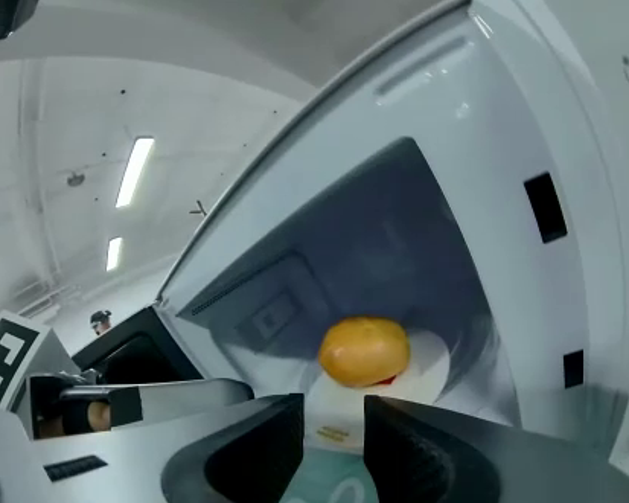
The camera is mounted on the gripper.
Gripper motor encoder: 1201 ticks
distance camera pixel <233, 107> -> 3127 millimetres.
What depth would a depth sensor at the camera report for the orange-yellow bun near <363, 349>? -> 170 millimetres.
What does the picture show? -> A wrist-camera view of black gripper fingers in front of an open white compartment, with a rounded orange-yellow item on a white surface inside and a room with ceiling lights behind.
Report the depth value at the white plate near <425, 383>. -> 157 millimetres.
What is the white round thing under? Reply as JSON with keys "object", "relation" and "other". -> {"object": "white round thing", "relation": "under", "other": "orange-yellow rounded item"}
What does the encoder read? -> The gripper motor encoder reads 1201 ticks.
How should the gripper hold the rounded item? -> Gently, without squeezing hard.
